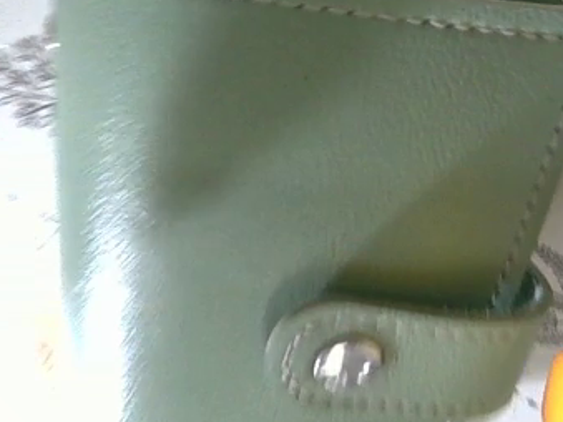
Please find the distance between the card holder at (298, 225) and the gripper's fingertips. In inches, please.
1.0 inches
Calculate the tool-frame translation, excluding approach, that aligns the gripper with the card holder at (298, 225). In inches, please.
0.2 inches to the right and 0.9 inches up
